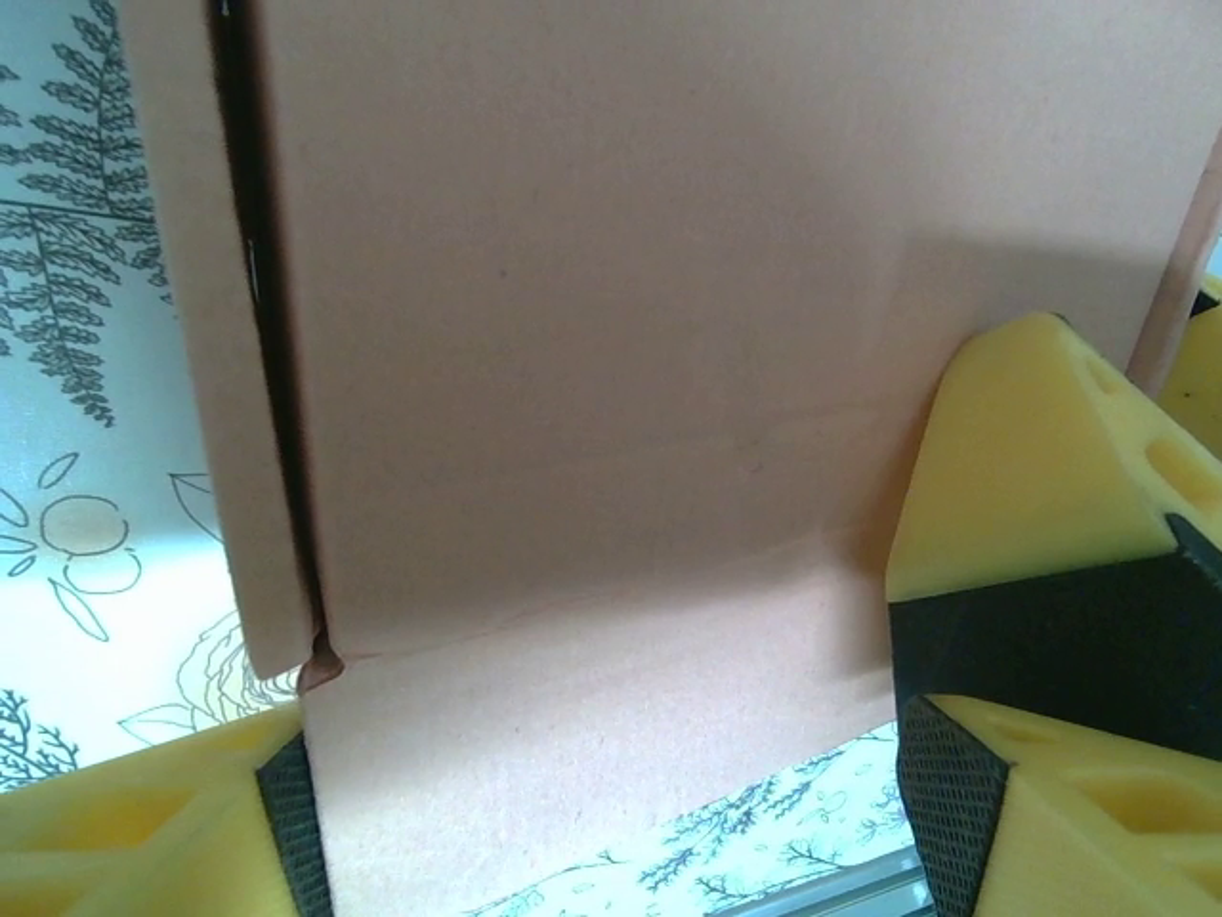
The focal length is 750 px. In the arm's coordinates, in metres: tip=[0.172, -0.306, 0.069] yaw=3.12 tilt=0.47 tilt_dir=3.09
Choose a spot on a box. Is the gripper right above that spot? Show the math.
Box: pixel (579, 304)
Going straight down, the gripper lands at: (616, 709)
Offset right in the picture ~ -0.002 m
Offset up in the picture ~ 0.053 m
Picture right, in the arm's axes = (cos(yaw), sin(yaw)) = (cos(3.12), sin(3.12)) = (-1.000, 0.022)
Picture up, in the arm's axes = (-sin(yaw), cos(yaw)) = (-0.022, -1.000)
Move = offset right * picture right + offset up * picture up = -0.002 * (-1.000, 0.022) + 0.053 * (-0.022, -1.000) = (0.001, -0.053) m
New position = tip + move = (0.172, -0.306) + (0.001, -0.053) = (0.173, -0.359) m
Length of the move = sqrt(0.001**2 + (-0.053)**2) = 0.053 m
Lined up (within 0.02 m)? 0.053 >= 0.02, so no
